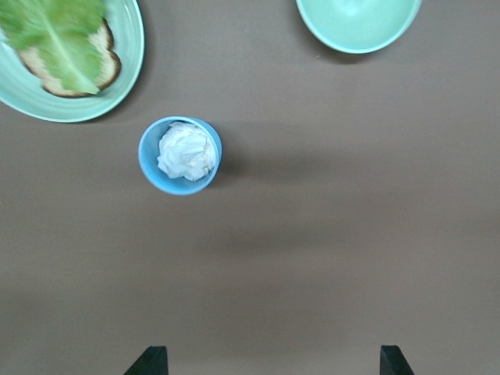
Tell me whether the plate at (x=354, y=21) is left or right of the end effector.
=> right
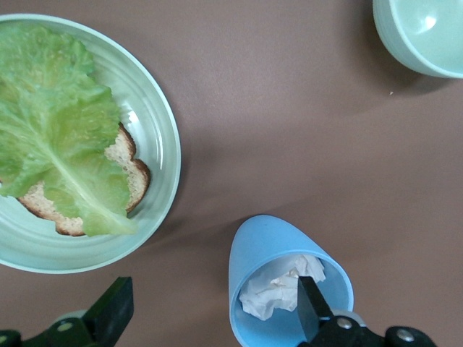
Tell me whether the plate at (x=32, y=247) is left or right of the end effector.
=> left
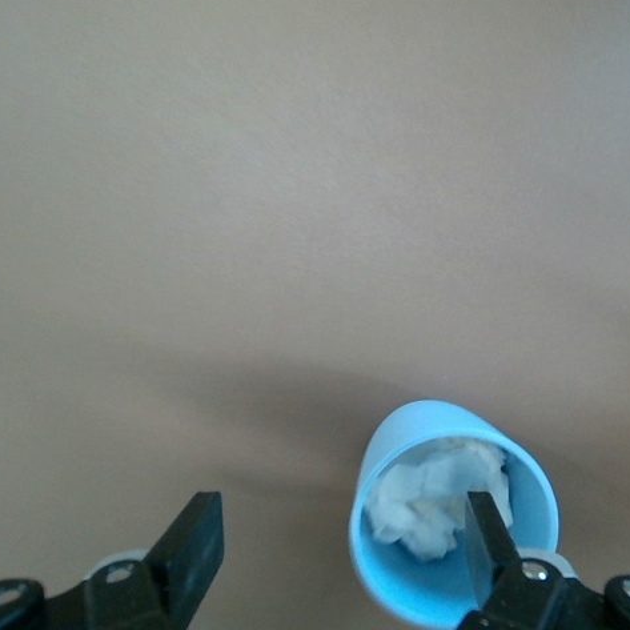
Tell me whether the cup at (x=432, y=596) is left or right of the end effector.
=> right
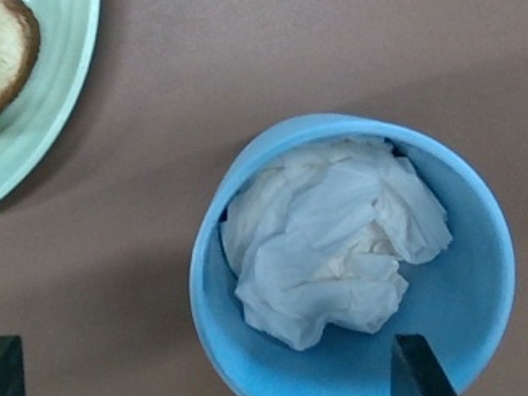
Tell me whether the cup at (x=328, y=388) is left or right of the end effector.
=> right
